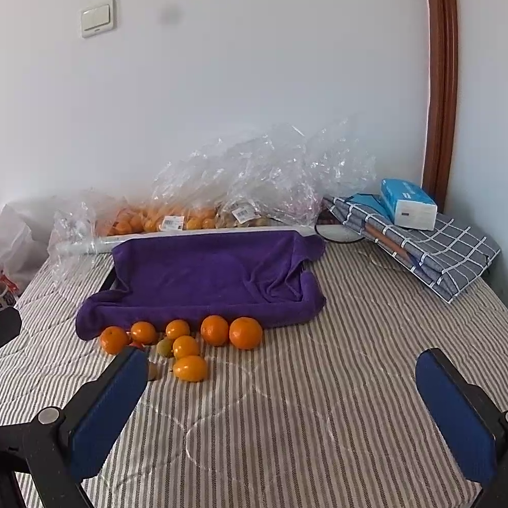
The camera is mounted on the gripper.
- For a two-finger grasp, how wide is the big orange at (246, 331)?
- 4.1 cm
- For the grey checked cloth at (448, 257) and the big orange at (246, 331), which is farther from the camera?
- the grey checked cloth
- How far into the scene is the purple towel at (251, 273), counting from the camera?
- 51.5 cm
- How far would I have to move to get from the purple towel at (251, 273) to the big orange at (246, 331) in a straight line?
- 14.9 cm
